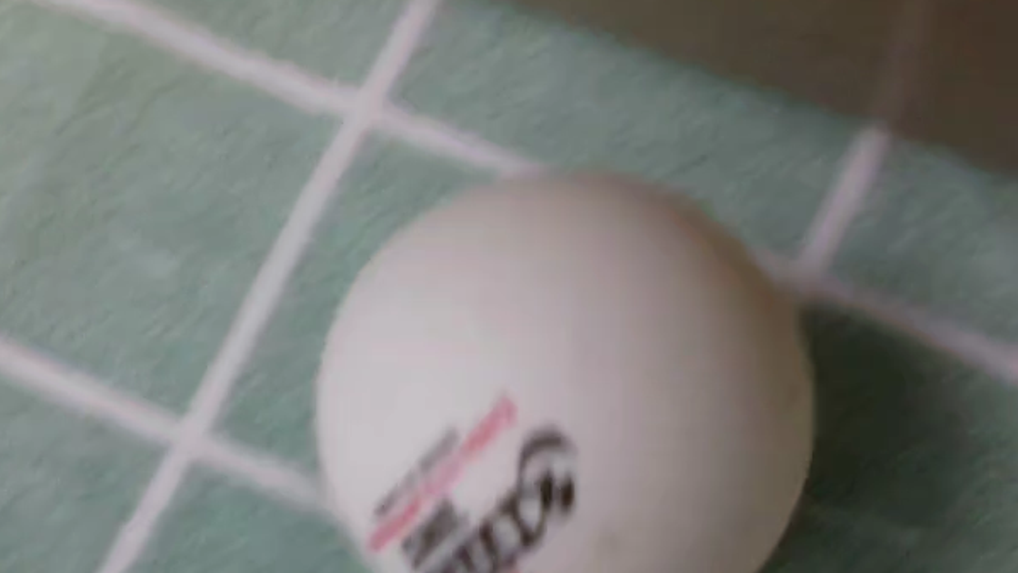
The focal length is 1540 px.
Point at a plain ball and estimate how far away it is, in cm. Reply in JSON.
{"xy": [561, 376], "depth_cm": 11.1}
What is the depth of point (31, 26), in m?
0.170
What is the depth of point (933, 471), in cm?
14.4
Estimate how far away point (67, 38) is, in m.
0.169
